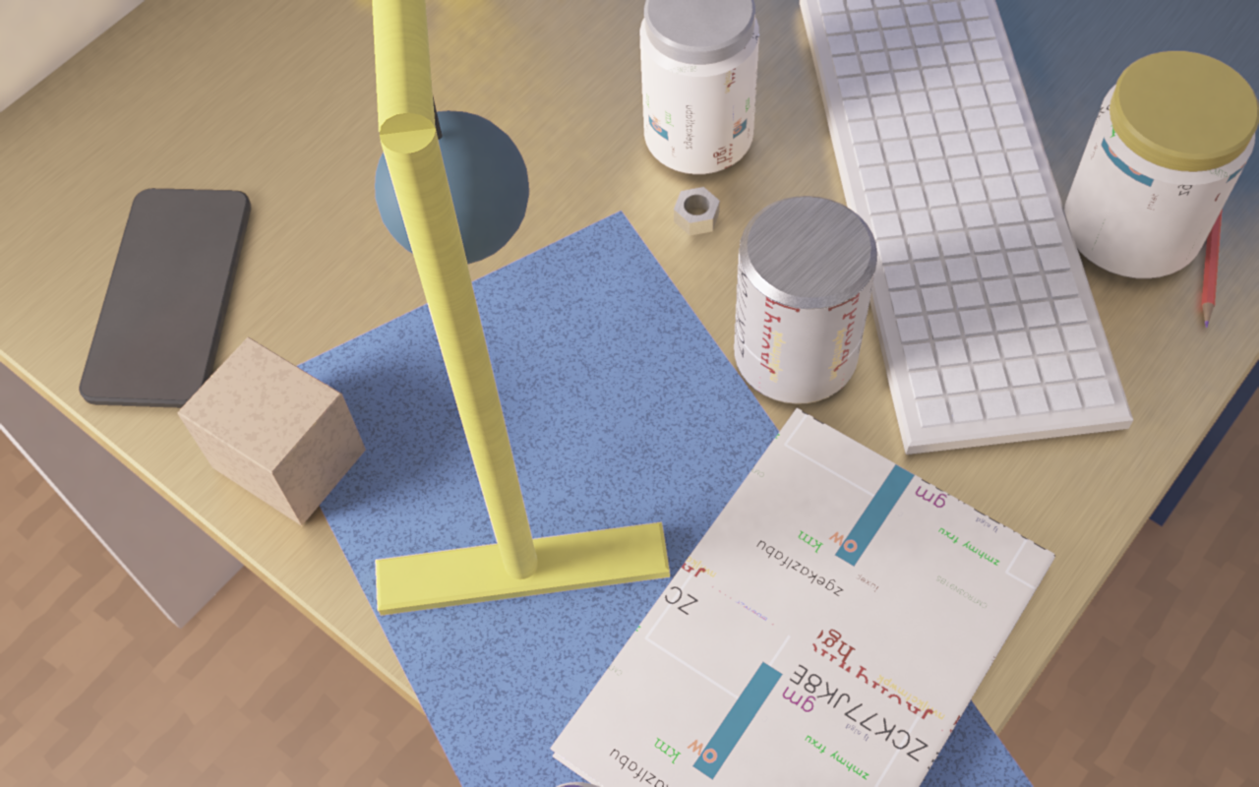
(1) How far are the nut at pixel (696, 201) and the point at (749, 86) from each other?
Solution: roughly 0.081 m
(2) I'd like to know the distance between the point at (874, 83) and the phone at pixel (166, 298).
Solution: roughly 0.475 m
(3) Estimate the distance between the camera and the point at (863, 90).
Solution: roughly 0.936 m
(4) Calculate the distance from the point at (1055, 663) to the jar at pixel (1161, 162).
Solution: roughly 0.836 m
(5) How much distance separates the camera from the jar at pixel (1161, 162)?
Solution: roughly 0.785 m
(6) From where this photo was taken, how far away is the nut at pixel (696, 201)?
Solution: roughly 0.909 m
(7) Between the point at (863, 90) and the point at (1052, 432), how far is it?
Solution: roughly 0.267 m
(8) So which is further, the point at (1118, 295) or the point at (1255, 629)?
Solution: the point at (1255, 629)
